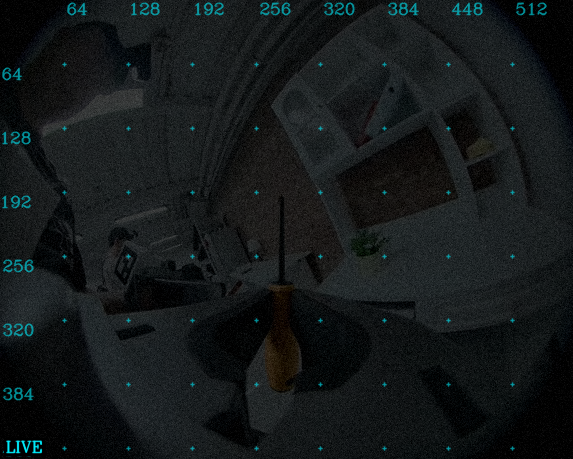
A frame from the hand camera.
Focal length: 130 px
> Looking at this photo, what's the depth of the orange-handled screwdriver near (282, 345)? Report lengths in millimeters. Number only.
98
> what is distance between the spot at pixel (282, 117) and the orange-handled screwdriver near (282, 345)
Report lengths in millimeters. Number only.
1064
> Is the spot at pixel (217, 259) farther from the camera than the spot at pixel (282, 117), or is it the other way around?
spot at pixel (217, 259)
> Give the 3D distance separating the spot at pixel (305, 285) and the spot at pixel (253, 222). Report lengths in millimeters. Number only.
1252
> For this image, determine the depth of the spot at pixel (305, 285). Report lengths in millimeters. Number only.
1224
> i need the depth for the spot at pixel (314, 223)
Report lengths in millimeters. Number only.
1257
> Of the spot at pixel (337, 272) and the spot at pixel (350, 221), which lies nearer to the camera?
spot at pixel (337, 272)
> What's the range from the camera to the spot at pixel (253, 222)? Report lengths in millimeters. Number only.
2072
